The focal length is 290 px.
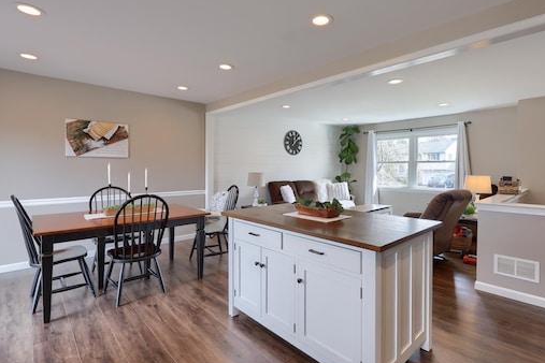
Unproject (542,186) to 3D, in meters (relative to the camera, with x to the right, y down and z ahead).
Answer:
(4.16, 0.07, 4.17)

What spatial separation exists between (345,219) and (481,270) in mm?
1966

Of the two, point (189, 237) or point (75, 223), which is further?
point (189, 237)

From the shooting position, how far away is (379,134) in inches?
277

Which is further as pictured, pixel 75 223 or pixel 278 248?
pixel 75 223

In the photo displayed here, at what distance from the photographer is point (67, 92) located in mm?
4035

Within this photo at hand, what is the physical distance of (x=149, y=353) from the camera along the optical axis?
211 centimetres

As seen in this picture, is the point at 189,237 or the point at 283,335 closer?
the point at 283,335

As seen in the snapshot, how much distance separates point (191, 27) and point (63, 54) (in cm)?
161

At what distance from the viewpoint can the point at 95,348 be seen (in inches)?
86.3

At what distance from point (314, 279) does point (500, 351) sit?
1.46m

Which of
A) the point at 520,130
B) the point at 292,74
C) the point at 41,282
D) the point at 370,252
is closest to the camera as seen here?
the point at 370,252

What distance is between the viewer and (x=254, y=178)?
17.9ft

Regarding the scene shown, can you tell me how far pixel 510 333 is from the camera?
2176mm

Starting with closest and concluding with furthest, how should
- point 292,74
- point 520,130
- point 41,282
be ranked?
point 41,282 → point 292,74 → point 520,130

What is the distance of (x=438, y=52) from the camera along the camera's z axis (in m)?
2.18

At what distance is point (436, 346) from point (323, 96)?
11.4ft

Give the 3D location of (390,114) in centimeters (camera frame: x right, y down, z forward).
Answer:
(244, -138, 573)

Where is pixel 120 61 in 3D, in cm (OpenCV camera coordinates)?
(-165, -132, 325)

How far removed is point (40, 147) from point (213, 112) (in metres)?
2.41

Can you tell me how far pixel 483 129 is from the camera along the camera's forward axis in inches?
207

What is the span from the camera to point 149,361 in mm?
2033

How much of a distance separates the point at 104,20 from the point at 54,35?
67 cm
